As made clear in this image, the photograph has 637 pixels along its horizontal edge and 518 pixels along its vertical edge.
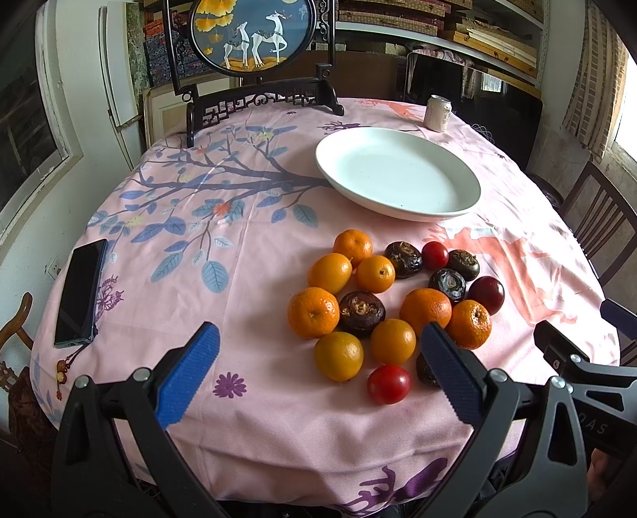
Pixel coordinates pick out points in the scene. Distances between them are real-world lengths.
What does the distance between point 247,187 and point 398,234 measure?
21.6cm

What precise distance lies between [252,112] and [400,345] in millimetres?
637

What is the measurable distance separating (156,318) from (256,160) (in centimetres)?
29.7

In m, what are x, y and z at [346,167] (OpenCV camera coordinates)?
(0.042, -0.139, 0.355)

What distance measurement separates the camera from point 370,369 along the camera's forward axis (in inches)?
7.03

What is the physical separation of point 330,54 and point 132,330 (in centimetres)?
69.8

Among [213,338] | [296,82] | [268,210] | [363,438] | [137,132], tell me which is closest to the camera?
[213,338]

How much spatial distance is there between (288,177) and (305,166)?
4.0cm

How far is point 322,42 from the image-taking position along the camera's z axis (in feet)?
3.037

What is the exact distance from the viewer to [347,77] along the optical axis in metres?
0.996

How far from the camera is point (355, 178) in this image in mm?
338

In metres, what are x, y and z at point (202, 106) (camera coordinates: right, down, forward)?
(-0.273, -0.355, 0.452)

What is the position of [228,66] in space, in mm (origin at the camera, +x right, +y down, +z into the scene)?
(-205, -435, 408)

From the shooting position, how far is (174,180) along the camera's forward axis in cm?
36.3

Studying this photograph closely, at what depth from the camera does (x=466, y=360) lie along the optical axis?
0.074 metres

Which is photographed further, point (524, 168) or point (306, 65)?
point (524, 168)

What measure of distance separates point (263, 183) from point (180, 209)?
4.99 inches

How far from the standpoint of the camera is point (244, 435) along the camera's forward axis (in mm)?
133

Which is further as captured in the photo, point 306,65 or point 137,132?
point 137,132

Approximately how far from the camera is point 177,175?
0.374 m

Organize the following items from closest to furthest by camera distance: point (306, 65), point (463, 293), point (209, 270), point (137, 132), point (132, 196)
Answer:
point (463, 293)
point (209, 270)
point (132, 196)
point (306, 65)
point (137, 132)

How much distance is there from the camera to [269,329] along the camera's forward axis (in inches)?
7.97
